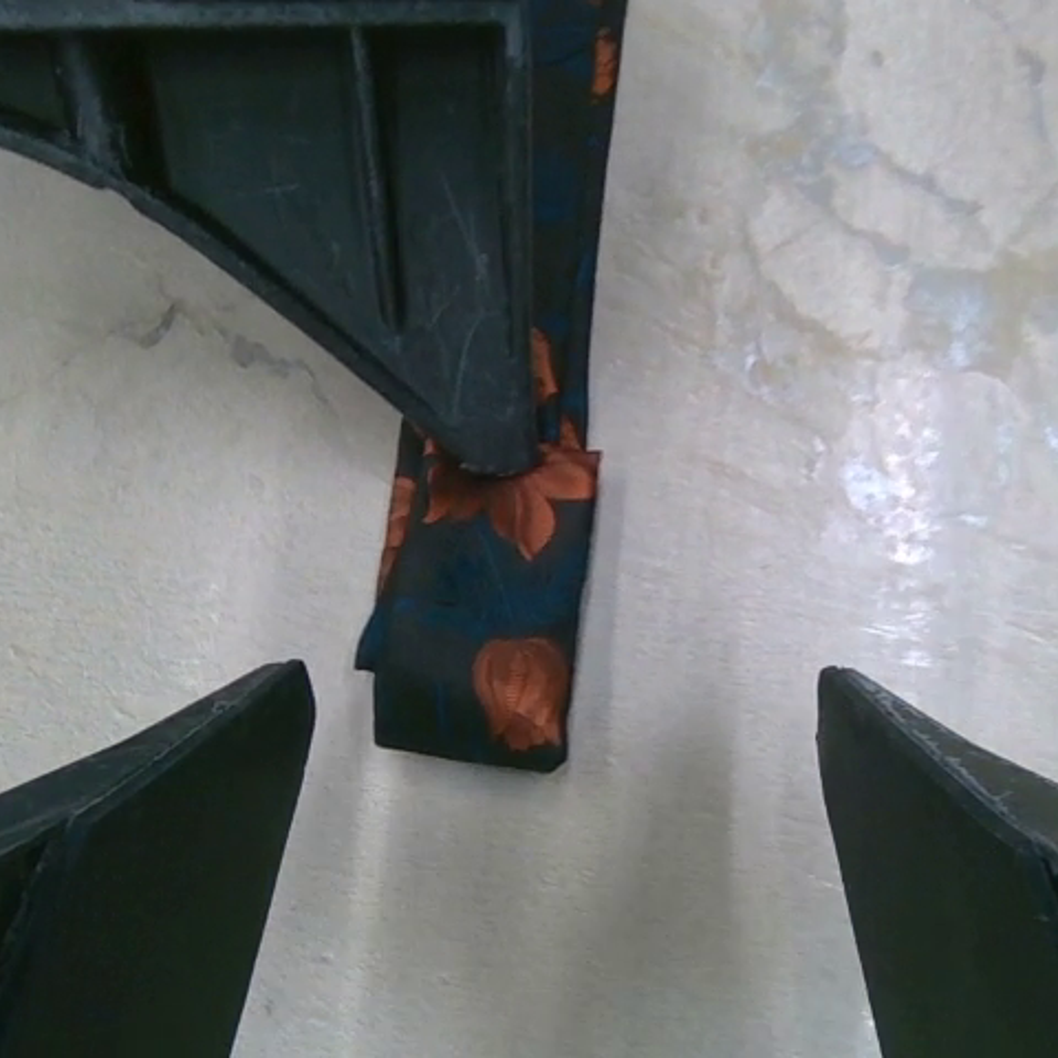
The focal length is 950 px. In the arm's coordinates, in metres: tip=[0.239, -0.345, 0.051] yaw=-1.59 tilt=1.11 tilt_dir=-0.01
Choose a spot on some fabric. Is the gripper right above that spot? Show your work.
Fabric: pixel (474, 627)
Spot straight below the gripper: (567, 706)
Gap right in the image ≈ -0.017 m
Gap up in the image ≈ 0.014 m
Image right, in the arm's axes = (cos(yaw), sin(yaw)) = (cos(-1.59), sin(-1.59)) = (-0.019, -1.000)
Image up, in the arm's axes = (-sin(yaw), cos(yaw)) = (1.000, -0.019)
Move = gap right · image right + gap up · image up = -0.017 · (-0.019, -1.000) + 0.014 · (1.000, -0.019) = (0.014, 0.017) m
New position = tip + move = (0.239, -0.345) + (0.014, 0.017) = (0.253, -0.328) m
Distance to move = √(0.014² + 0.017²) = 0.022 m
Lined up (within 0.02 m)? 0.022 ≥ 0.02, so no
